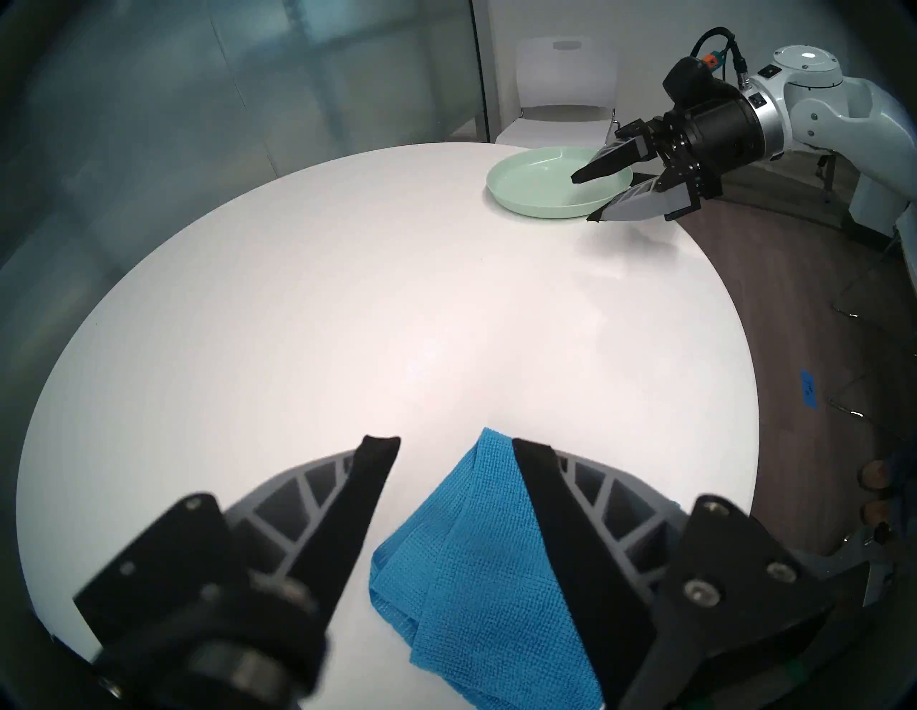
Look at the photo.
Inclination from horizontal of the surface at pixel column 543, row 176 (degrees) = 3 deg
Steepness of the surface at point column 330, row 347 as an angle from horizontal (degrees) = 0 deg
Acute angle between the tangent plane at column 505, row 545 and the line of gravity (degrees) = 61 deg
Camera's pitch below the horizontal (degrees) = 49 deg
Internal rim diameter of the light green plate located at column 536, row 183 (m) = 0.169 m
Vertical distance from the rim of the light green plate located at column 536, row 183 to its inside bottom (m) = 0.017 m
